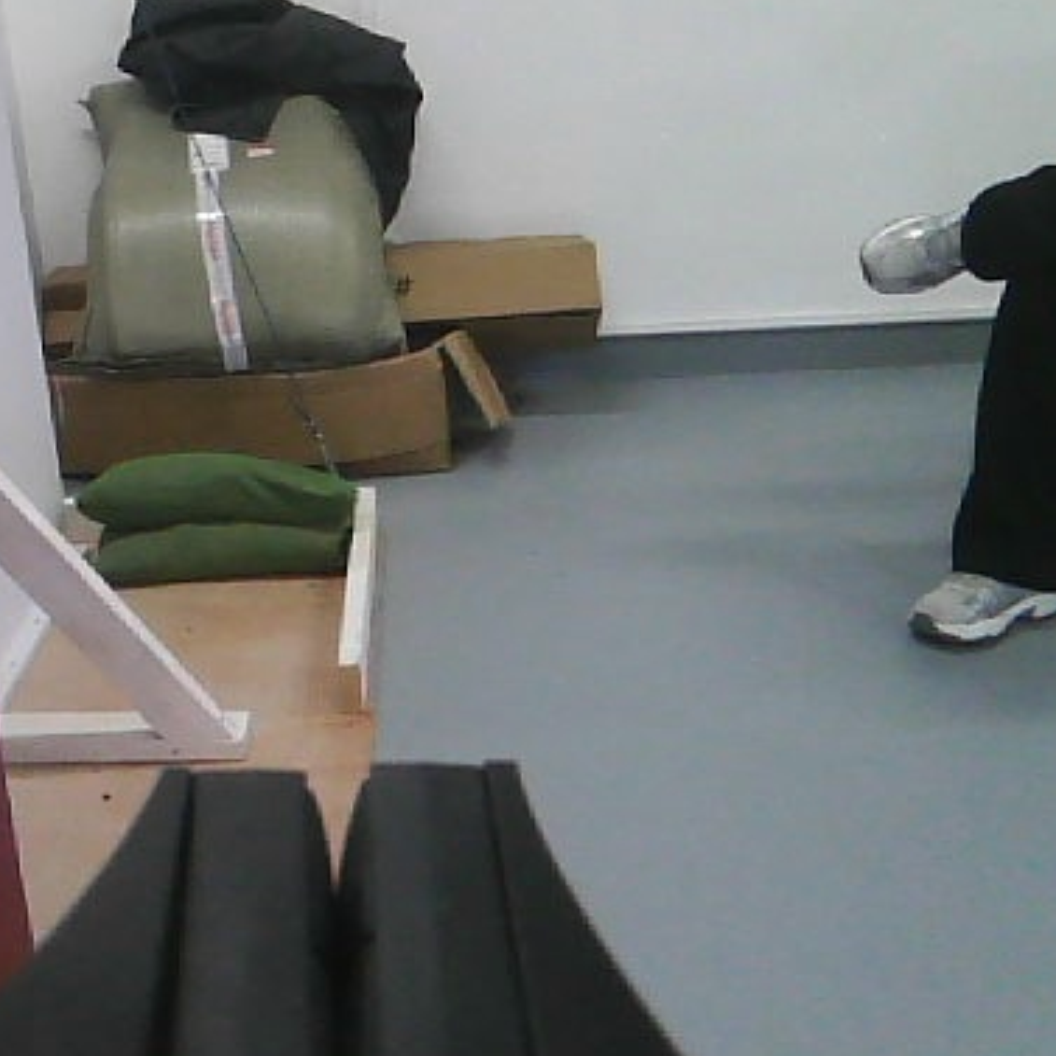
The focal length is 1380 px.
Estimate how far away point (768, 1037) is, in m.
1.33
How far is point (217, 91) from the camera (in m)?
2.78
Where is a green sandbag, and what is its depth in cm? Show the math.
Location: (161, 488)
Edges: (82, 491), (354, 491)
Apparent size = 354 − 82 = 272 px
Actual size ≈ 45.2 cm
Depth = focal length × actual size / apparent size = 1380 × 45.2 / 272 = 229.3 cm
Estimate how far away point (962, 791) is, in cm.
167.9
